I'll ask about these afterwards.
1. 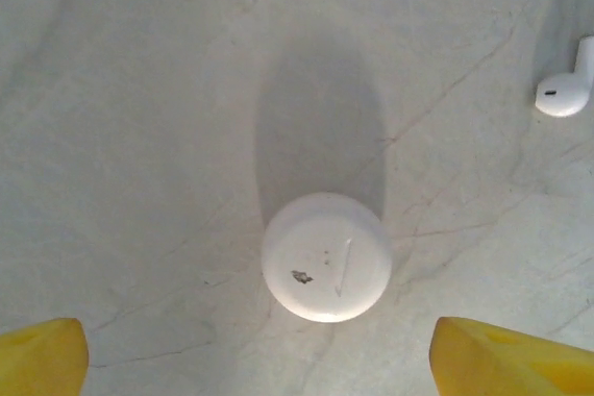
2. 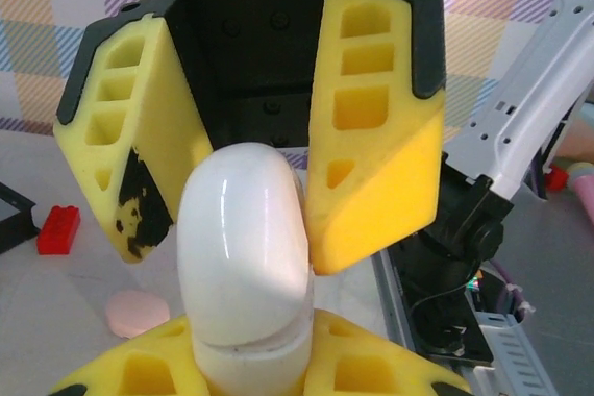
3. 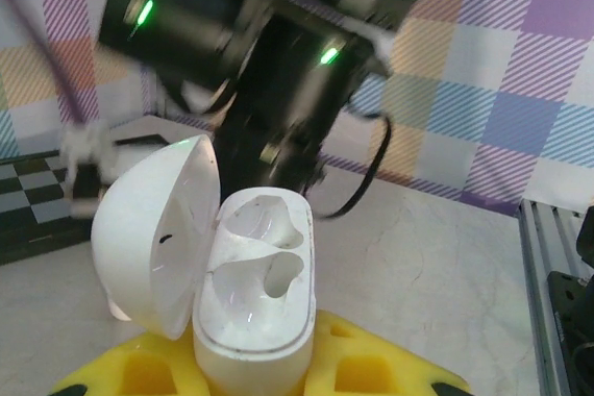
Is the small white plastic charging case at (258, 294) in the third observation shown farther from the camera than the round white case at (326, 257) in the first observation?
No
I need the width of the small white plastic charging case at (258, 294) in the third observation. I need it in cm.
4 centimetres
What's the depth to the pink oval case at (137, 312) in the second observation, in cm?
36 centimetres
